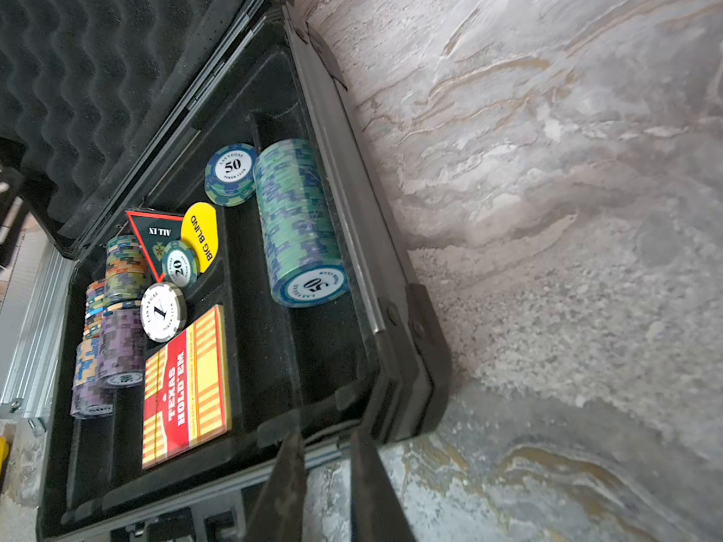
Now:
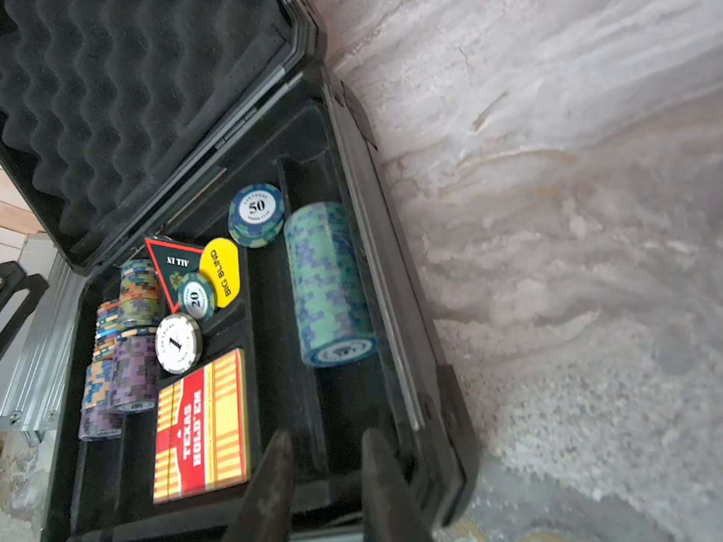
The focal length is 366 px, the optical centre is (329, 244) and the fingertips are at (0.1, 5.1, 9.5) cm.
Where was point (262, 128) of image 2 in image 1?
[231, 81]
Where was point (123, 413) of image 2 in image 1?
[114, 388]
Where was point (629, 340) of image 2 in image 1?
[609, 236]
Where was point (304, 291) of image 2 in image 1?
[270, 226]
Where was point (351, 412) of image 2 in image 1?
[327, 353]
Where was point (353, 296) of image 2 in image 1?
[319, 224]
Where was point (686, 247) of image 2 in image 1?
[666, 131]
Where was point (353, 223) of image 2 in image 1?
[318, 154]
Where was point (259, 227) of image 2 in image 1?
[235, 185]
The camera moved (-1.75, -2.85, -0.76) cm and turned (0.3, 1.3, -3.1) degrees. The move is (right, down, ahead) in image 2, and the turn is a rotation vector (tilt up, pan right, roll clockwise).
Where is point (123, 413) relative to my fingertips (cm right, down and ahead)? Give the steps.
Same point in image 1: (114, 388)
Lens distortion: small
With the camera's turn undone = (114, 388) rotated by (-0.3, -1.3, 3.1) degrees = (95, 380)
Shift in y = 380 - 413 = -33 px
Pixels from centre = 380 - 244 = 136 px
Depth = (focal length · move down - pixels from centre · move ahead) / shift = (366 · (-2.85) - 136 · (-0.76)) / (-33) = (-1043.1 - (-103.36)) / (-33) = -939.74 / (-33) = 28.5 cm
Right of the camera ≈ -16.1 cm
Down from the camera ≈ 12.3 cm
Offset = (right, down, depth) - fingertips = (-16.1, 12.3, 28.5) - (0.1, 5.1, 9.5) = (-16.2, 7.2, 19.0) cm
Is that point where the fingertips would close? no
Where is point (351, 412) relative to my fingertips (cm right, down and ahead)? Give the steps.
Same point in image 1: (327, 353)
Lens distortion: small
With the camera's turn undone = (327, 353) rotated by (-0.3, -1.3, 3.1) degrees = (313, 355)
Shift in y = 355 - 412 = -57 px
Pixels from centre = 355 - 244 = 111 px
Depth = (focal length · move down - pixels from centre · move ahead) / shift = (366 · (-2.85) - 111 · (-0.76)) / (-57) = (-1043.1 - (-84.36)) / (-57) = -958.74 / (-57) = 16.8 cm
Right of the camera ≈ 1.0 cm
Down from the camera ≈ 7.2 cm
Offset = (right, down, depth) - fingertips = (1.0, 7.2, 16.8) - (0.1, 5.1, 9.5) = (0.9, 2.1, 7.3) cm
Is that point where the fingertips would close? no
